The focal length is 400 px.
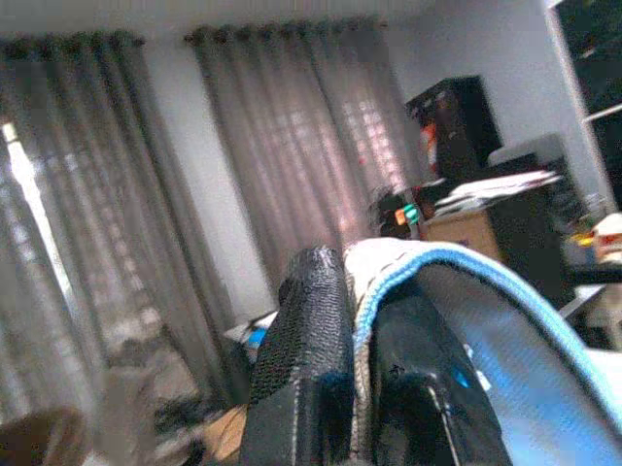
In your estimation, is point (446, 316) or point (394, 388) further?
point (446, 316)

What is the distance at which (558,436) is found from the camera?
0.080 meters

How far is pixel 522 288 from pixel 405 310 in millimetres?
26

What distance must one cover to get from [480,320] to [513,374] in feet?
0.045

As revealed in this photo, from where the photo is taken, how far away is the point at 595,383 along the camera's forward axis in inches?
2.88

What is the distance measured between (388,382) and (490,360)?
38mm

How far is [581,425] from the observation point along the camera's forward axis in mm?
77

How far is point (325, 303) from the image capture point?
6.8cm

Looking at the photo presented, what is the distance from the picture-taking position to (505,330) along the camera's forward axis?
81 millimetres

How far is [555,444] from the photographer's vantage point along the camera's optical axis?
0.264 ft

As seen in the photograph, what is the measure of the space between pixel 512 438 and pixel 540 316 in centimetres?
3.0

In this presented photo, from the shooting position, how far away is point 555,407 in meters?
0.079

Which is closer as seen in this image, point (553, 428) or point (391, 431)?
point (391, 431)

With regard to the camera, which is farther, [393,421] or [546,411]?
[546,411]

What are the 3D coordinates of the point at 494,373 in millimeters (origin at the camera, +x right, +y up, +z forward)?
(39, -30, 85)

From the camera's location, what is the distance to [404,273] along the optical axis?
73 millimetres

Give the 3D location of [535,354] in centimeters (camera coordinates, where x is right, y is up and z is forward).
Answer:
(4.5, -2.5, 7.9)

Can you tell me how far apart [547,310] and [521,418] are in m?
0.026

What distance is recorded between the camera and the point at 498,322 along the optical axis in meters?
0.082

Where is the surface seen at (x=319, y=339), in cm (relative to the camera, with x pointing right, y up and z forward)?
(0.1, -1.6, 6.2)
